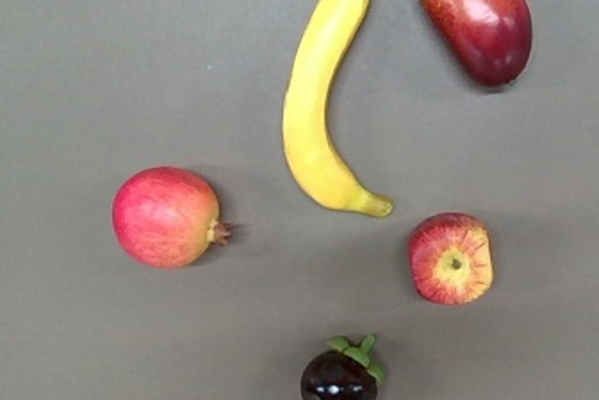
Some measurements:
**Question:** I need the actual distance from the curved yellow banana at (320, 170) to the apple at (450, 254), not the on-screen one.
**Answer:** 0.118 metres

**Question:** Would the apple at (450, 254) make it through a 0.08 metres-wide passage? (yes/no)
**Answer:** yes

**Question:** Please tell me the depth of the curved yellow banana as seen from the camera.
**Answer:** 0.530 metres

